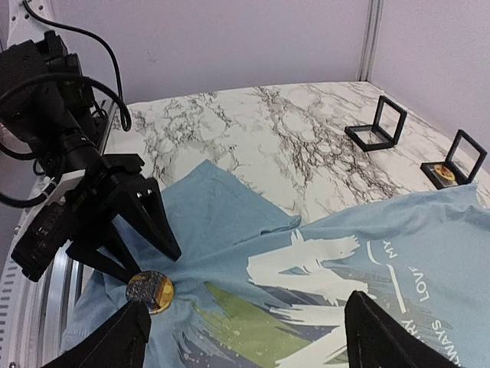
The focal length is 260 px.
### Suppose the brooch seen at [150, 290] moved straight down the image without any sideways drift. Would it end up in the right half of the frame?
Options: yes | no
no

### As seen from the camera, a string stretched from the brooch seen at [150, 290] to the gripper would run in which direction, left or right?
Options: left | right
right

